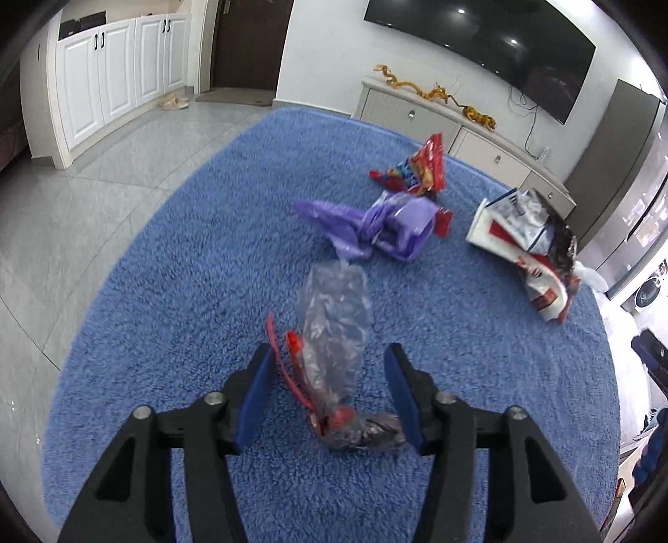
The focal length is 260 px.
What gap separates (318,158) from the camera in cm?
25.5

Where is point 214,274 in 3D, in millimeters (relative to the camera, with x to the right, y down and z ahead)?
(-73, -4, 149)

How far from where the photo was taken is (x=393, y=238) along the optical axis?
175mm

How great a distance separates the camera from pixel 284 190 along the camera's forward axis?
0.689ft

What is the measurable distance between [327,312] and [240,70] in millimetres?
2723

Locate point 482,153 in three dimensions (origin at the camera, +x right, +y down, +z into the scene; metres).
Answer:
(0.968, -0.820, 1.279)

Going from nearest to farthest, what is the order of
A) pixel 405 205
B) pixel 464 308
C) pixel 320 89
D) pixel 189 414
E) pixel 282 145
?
1. pixel 189 414
2. pixel 405 205
3. pixel 464 308
4. pixel 282 145
5. pixel 320 89

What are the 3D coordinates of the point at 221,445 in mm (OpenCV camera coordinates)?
(-33, 49, 60)

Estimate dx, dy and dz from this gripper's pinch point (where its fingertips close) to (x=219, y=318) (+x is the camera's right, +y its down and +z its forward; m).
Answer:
(-0.063, -0.014, 0.004)

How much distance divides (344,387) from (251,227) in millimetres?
128

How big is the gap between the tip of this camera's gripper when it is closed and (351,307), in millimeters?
24

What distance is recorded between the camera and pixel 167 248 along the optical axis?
0.15 m

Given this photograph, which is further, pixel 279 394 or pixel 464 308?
pixel 464 308

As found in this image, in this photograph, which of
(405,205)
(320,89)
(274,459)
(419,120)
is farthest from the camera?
(320,89)

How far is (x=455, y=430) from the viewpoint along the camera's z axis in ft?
0.20

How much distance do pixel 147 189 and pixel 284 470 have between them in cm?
117.8

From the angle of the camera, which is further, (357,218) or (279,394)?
(357,218)

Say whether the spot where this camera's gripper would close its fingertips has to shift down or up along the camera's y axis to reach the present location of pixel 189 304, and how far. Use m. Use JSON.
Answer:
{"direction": "up", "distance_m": 0.021}

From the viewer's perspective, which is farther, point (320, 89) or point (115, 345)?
point (320, 89)

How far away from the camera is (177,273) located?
143mm

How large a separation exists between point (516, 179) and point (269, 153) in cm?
182.5

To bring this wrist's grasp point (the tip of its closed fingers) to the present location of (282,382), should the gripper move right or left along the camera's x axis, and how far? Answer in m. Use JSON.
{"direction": "left", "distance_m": 0.024}

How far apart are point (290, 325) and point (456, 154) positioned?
1.68 meters

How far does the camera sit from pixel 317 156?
10.18 inches

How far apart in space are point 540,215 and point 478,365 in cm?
17.6

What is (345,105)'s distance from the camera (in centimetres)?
147.5

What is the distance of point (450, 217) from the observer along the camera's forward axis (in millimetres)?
209
